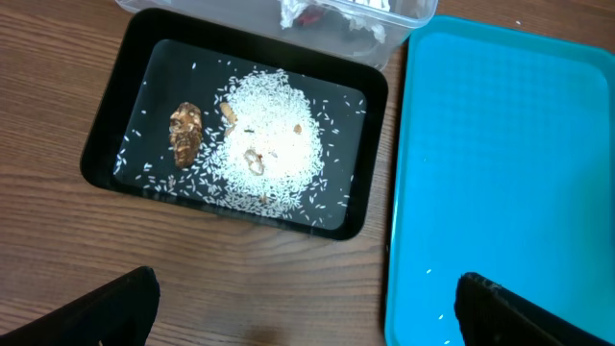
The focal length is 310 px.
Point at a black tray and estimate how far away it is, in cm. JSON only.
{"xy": [171, 41], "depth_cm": 34.3}
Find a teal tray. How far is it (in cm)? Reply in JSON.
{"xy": [503, 210], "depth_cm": 36.8}
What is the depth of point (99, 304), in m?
0.069
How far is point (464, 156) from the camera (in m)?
0.372
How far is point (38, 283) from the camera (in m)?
0.295
